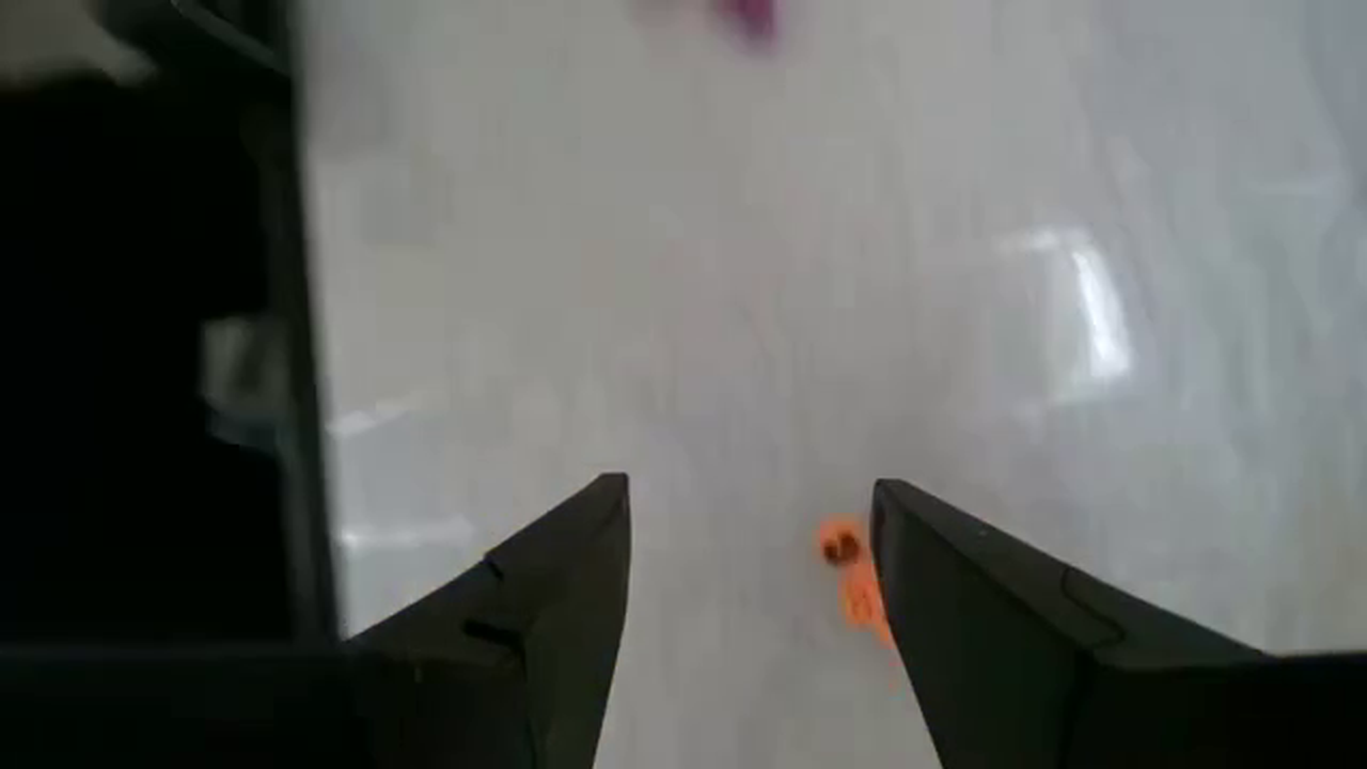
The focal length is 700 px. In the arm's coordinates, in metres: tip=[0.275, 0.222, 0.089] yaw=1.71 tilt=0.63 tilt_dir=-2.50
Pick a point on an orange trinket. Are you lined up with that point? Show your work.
Orange trinket: pixel (851, 573)
Spot straight below the gripper: (819, 510)
Error right in the image ≈ 0.007 m
Error up in the image ≈ -0.014 m
Image right, in the arm's axes = (cos(yaw), sin(yaw)) = (cos(1.71), sin(1.71)) = (-0.139, 0.990)
Image up, in the arm's axes = (-sin(yaw), cos(yaw)) = (-0.990, -0.139)
Move = error right × image right + error up × image up = 0.007 × (-0.139, 0.990) + (-0.014) × (-0.990, -0.139) = (0.013, 0.009) m
Goal = tip + move = (0.275, 0.222) + (0.013, 0.009) = (0.288, 0.231) m
Distance to move = √(0.013² + 0.009²) = 0.016 m
Lined up (within 0.02 m)? 0.016 < 0.02, so yes
